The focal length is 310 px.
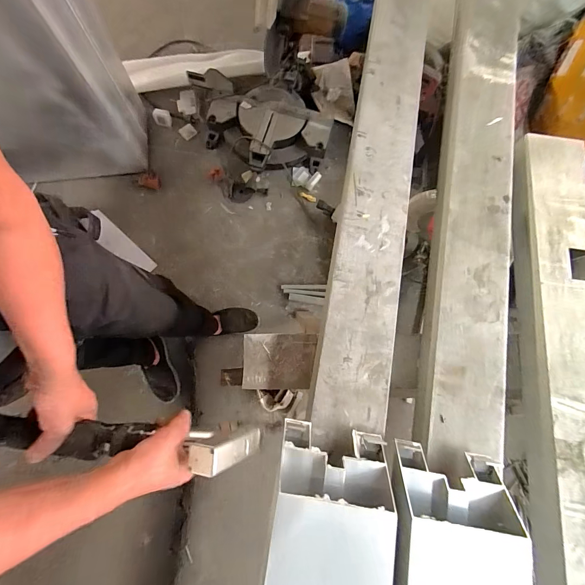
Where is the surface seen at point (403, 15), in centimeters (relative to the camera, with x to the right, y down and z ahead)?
(24.3, -61.2, 67.1)

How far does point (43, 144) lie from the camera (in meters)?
1.102

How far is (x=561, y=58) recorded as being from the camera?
1.045 metres

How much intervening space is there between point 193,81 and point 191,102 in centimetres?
13.0

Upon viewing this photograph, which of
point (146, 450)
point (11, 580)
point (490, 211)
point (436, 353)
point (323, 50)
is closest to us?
point (146, 450)

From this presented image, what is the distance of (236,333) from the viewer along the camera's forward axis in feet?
3.944

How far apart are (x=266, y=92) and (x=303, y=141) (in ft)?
0.791

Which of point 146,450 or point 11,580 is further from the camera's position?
point 11,580

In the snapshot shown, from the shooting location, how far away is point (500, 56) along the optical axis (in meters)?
0.660

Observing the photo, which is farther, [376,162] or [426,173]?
[426,173]

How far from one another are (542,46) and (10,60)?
5.435 feet

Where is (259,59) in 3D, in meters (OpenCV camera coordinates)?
(-0.146, -1.011, 1.302)

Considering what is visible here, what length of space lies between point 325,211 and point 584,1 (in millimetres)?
1081

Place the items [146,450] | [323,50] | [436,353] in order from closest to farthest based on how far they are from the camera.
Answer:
[146,450] → [436,353] → [323,50]

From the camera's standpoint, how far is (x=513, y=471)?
1.142m

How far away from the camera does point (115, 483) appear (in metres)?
0.348

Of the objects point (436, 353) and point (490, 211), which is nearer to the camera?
point (436, 353)

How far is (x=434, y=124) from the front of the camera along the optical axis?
119.9 centimetres

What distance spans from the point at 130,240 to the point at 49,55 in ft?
2.042

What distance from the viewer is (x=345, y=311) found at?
1.804 ft

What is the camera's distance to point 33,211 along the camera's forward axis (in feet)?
0.966

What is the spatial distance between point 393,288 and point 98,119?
1.024 metres

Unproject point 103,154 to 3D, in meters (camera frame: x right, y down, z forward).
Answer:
(-0.736, -0.538, 1.169)
